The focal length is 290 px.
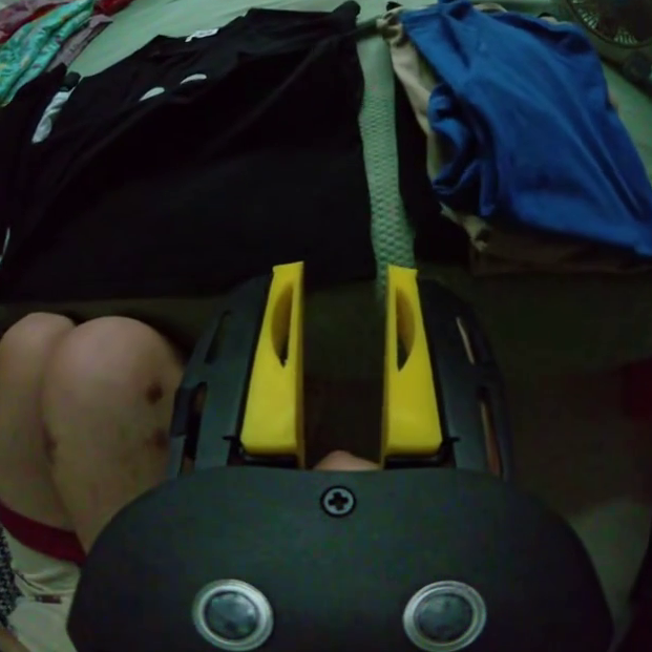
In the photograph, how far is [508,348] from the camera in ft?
0.70

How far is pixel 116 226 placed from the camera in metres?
0.26

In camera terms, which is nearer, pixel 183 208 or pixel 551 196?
pixel 551 196

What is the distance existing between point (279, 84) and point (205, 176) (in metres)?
0.14

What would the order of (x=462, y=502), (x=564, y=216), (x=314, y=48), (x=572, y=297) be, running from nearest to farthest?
(x=462, y=502)
(x=564, y=216)
(x=572, y=297)
(x=314, y=48)

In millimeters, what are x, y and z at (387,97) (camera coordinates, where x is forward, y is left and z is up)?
(241, -62, 237)

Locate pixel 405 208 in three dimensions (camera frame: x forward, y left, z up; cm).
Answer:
(21.5, -6.4, 9.3)

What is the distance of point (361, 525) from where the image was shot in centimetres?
4.7

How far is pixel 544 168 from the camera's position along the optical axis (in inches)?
5.56

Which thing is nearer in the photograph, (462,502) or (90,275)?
(462,502)

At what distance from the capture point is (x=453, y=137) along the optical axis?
0.480 ft

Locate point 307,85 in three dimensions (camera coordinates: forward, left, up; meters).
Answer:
(0.248, 0.026, 0.256)

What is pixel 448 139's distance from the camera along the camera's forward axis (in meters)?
0.15

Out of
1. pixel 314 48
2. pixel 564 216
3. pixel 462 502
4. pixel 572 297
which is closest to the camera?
pixel 462 502

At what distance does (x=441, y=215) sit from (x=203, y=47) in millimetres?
466

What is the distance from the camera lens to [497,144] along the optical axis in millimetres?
124

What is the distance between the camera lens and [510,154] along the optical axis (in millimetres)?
125

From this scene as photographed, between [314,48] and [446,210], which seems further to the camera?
[314,48]

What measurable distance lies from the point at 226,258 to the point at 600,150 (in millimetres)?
346

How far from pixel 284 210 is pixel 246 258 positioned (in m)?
0.05

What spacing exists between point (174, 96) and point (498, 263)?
403mm

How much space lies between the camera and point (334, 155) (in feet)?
0.77

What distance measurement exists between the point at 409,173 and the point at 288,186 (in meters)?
0.11
